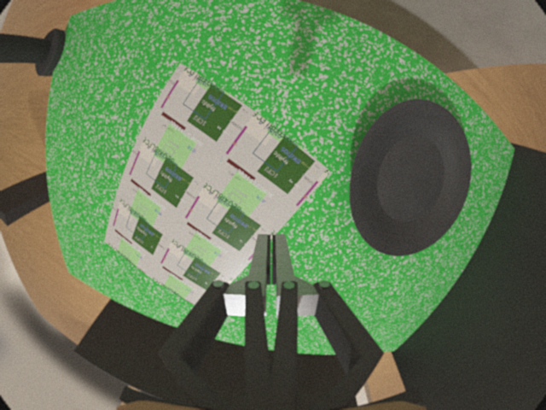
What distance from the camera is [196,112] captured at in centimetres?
19.8

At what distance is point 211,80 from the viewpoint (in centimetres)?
18.5

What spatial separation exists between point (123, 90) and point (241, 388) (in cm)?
70.8

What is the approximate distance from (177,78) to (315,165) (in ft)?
0.60

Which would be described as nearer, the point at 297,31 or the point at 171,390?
the point at 297,31

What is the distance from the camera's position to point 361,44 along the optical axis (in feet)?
0.54

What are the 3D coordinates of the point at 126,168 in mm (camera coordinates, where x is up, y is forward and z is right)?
(47, 220, -191)

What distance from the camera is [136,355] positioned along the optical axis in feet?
1.28

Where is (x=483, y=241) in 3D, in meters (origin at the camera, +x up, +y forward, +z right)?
(-0.071, 0.251, 0.414)

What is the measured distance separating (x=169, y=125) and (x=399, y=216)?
0.30 m

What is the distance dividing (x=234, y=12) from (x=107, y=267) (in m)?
0.44

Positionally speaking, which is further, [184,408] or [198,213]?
[198,213]

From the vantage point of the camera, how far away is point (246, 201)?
0.23 m

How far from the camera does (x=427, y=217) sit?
233mm

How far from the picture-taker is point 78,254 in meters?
0.28

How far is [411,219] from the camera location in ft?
0.78

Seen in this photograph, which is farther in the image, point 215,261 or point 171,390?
point 171,390

